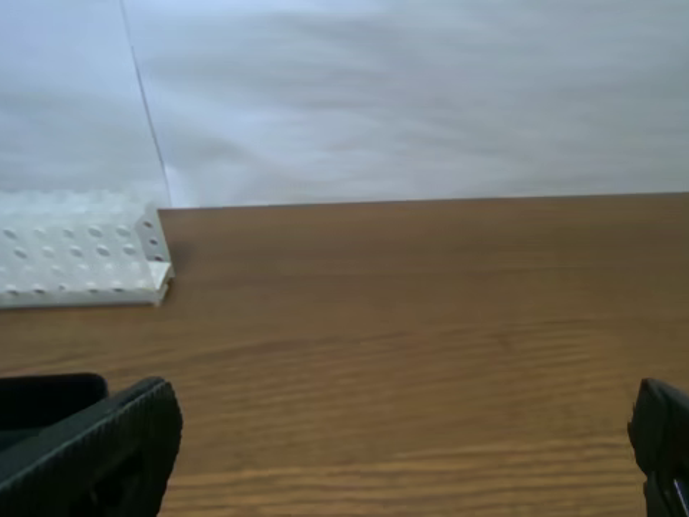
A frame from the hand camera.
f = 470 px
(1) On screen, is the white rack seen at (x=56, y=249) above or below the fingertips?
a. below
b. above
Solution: b.
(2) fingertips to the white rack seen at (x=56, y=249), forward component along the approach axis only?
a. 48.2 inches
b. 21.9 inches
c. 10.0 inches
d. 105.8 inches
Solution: c.
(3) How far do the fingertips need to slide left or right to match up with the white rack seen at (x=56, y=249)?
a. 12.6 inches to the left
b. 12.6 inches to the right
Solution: a.
